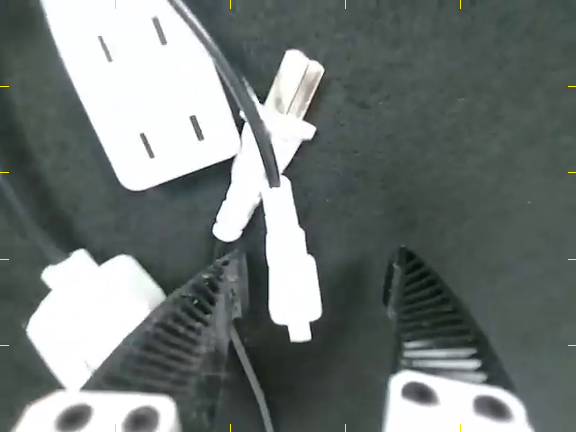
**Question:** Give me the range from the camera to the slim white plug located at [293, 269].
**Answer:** roughly 12 cm

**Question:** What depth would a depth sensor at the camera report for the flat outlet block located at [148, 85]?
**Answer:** roughly 10 cm

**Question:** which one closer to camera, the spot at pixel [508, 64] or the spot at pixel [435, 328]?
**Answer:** the spot at pixel [435, 328]

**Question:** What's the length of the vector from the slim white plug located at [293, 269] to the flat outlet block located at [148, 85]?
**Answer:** roughly 6 cm

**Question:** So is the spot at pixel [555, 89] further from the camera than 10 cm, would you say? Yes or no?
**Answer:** yes

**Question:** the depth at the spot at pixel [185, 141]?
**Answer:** roughly 11 cm

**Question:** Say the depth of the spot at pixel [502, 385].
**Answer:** roughly 8 cm

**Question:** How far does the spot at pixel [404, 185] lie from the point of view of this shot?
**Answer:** roughly 14 cm

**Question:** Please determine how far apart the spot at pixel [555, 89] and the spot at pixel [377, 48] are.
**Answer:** roughly 7 cm

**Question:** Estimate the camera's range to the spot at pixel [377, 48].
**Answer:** roughly 13 cm

